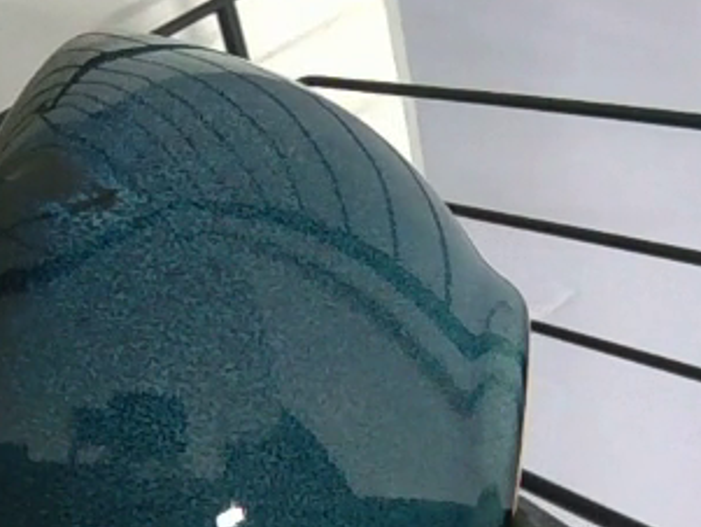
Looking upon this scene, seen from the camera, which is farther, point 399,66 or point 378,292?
point 399,66

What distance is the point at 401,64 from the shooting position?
31.9cm

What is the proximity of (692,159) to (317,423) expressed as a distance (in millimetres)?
241

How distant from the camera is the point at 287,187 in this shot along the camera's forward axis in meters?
0.112

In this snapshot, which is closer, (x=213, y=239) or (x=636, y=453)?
(x=213, y=239)

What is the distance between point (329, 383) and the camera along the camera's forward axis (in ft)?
0.347

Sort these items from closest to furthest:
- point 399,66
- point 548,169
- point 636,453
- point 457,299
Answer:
point 457,299 → point 399,66 → point 548,169 → point 636,453

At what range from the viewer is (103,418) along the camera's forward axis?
0.319 ft

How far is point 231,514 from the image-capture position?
99 millimetres

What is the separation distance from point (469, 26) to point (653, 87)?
6.2cm

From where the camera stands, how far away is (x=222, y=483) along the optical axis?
0.099m

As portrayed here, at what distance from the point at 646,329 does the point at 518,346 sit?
245mm

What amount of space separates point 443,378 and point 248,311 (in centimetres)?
2.5

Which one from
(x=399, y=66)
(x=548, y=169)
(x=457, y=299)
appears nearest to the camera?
(x=457, y=299)

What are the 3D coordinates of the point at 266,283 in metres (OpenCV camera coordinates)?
(-0.009, 0.002, 0.106)

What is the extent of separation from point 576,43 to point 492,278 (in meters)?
0.207

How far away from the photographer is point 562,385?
39.8cm

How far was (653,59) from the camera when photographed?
1.011 feet

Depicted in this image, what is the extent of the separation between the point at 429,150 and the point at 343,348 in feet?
0.895

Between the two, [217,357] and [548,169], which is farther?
[548,169]

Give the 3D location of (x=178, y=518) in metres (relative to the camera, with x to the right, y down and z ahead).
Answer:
(-0.017, 0.025, 0.097)

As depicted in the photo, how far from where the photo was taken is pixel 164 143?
4.32 inches

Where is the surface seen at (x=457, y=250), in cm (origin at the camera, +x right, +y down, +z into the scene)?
(1.3, -0.1, 12.7)
